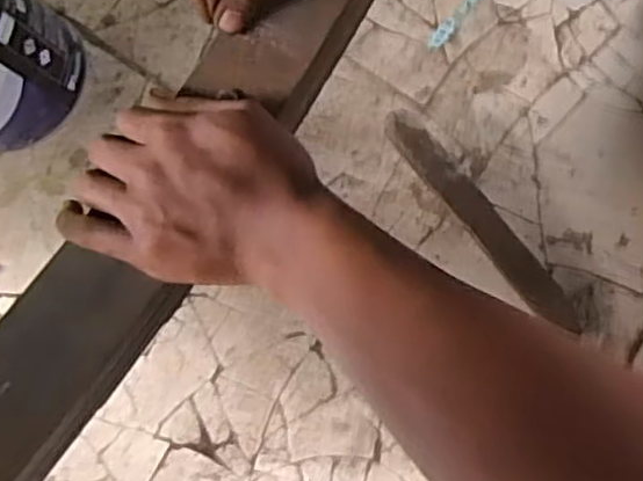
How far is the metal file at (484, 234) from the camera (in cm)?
63.3
